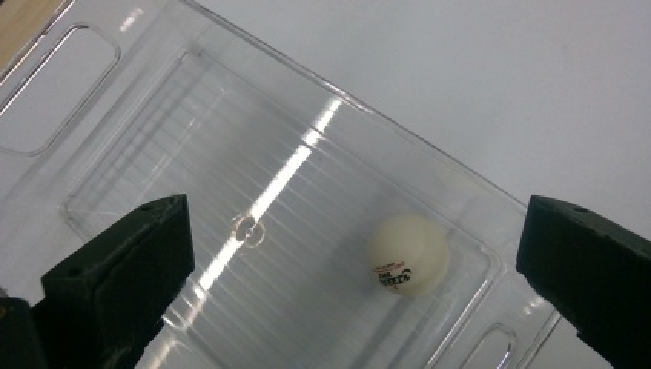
[INFO] the spot at pixel x=499, y=186 camera distance: 7.6 inches
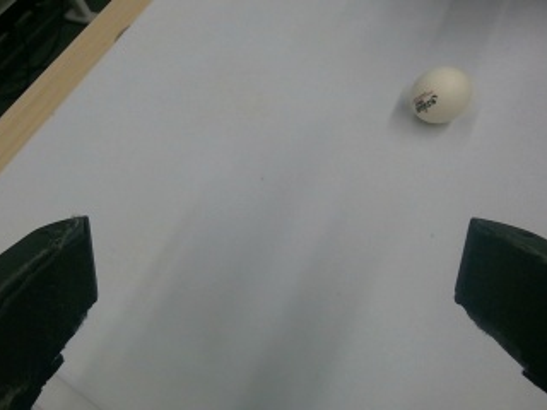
[INFO] the spot at pixel x=370, y=128 camera distance: 11.9 inches
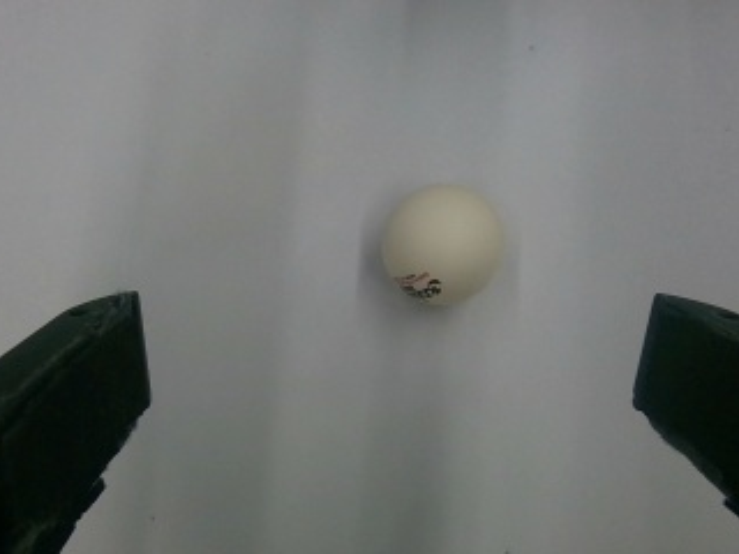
[INFO] the spot at pixel x=525, y=391 camera distance: 7.1 inches
